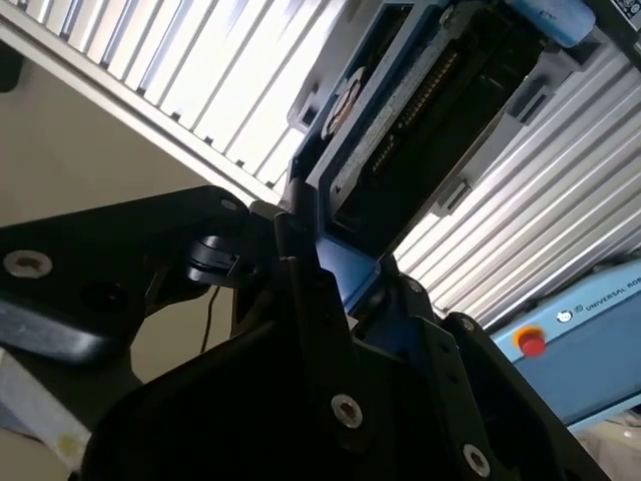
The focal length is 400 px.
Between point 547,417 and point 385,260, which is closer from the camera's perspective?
point 547,417

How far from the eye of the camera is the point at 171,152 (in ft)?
1.40

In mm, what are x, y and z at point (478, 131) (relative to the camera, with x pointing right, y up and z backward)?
(44, 30, -111)

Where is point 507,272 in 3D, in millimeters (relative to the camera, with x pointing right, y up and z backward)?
(230, -39, -483)

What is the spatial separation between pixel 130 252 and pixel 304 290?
1.45 inches

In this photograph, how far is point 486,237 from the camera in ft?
1.52

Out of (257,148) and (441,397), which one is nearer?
(441,397)

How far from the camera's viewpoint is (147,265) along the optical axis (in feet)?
0.28

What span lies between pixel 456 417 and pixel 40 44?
0.49 m

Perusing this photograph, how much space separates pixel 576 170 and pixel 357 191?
0.40 m

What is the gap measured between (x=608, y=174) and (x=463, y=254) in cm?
17.1

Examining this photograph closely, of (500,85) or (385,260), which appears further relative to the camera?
(385,260)

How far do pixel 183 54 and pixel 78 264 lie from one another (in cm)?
37.4

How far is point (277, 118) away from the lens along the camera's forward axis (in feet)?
1.34

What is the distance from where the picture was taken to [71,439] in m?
0.06

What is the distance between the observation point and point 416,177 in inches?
4.63

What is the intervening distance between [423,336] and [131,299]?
6.3cm

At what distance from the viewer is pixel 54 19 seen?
37.4 cm

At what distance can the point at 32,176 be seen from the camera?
4.471ft

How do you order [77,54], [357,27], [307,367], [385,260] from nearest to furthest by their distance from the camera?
[307,367] → [385,260] → [357,27] → [77,54]

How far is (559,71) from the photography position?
0.36m

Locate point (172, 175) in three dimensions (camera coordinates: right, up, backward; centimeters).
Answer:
(-49.4, 21.5, -132.8)

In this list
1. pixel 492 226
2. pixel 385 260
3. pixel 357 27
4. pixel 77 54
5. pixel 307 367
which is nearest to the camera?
pixel 307 367
